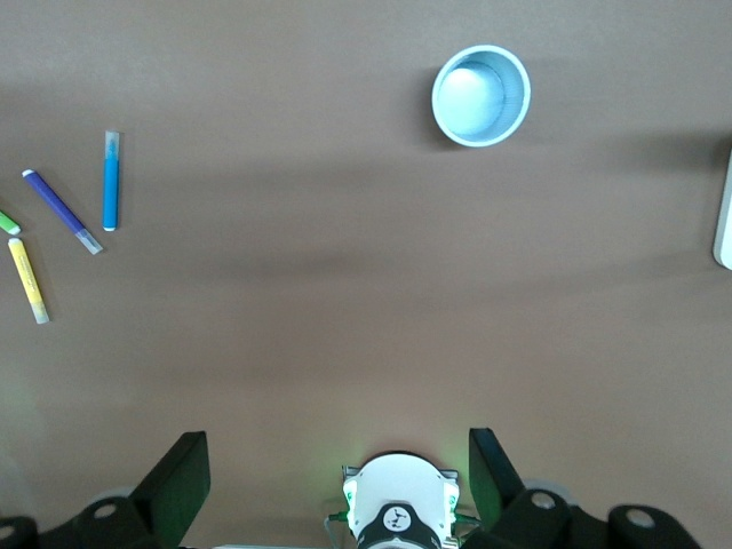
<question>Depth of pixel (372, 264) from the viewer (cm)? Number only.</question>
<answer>58.9</answer>
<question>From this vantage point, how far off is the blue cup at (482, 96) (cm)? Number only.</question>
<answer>49.7</answer>
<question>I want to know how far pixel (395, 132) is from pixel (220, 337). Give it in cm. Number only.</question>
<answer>38.6</answer>
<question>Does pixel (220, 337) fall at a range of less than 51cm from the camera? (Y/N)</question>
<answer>N</answer>
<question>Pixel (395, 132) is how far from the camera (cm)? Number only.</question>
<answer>52.3</answer>
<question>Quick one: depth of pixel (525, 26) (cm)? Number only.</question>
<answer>47.0</answer>
